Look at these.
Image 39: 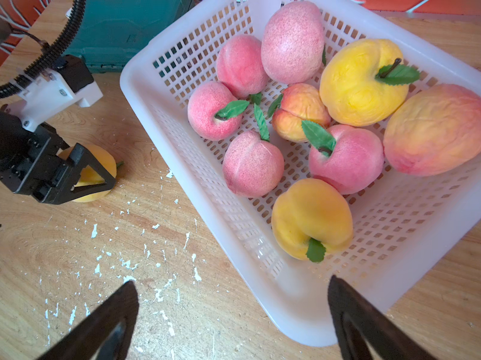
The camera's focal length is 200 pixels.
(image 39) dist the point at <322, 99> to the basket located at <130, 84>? It comes to 0.23 m.
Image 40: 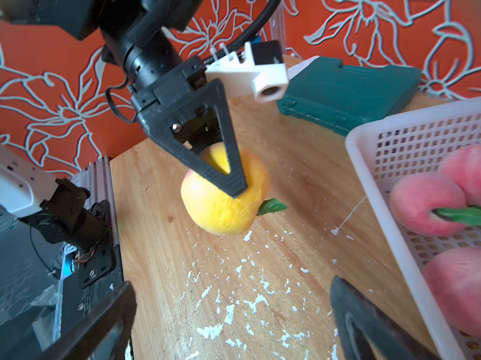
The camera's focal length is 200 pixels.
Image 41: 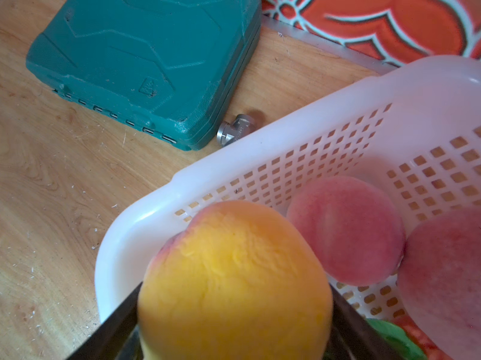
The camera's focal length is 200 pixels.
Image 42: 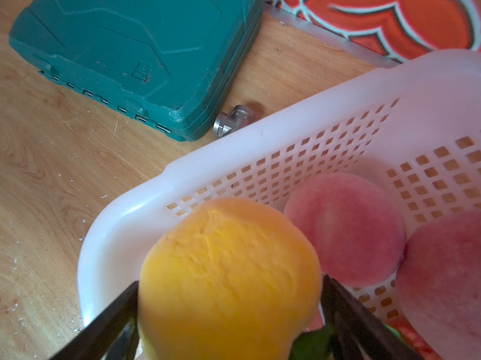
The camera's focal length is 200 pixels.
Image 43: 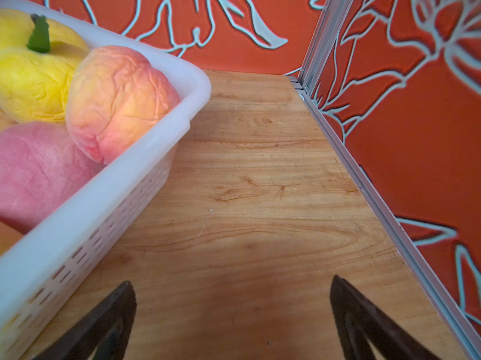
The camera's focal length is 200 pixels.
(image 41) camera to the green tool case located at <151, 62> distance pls Maybe 0.21 m.
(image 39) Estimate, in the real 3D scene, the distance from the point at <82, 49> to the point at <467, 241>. Roughly 0.64 m in a straight line.
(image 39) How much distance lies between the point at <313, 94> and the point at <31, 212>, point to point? Just about 0.48 m.
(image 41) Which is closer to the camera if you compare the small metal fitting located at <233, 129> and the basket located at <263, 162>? The basket is closer to the camera.
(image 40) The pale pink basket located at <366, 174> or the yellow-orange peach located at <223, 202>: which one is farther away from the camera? The pale pink basket sits farther back.
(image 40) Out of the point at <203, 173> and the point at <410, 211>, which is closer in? Should be the point at <203, 173>.
